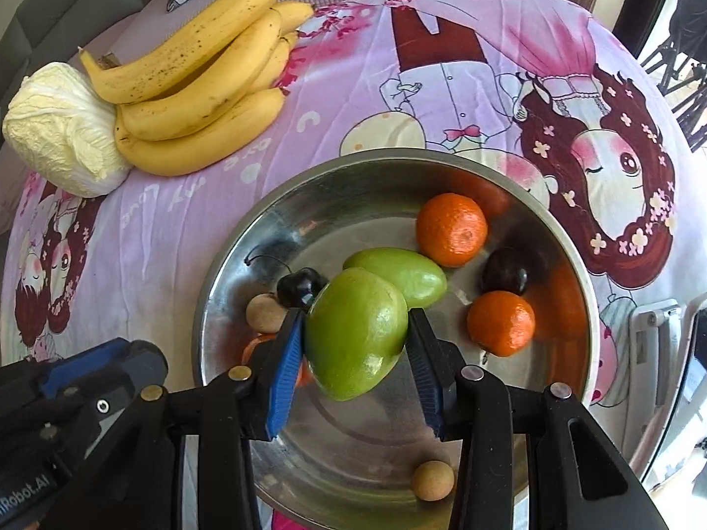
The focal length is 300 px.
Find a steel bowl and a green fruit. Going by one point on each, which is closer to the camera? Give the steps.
Steel bowl: pixel (339, 466), depth ≈ 15.1 cm
Green fruit: pixel (355, 323), depth ≈ 10.0 cm
Compare the depths: 10.0 < 15.1
Closer: green fruit
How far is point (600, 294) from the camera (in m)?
0.143
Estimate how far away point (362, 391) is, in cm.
10.4
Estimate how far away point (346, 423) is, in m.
0.160
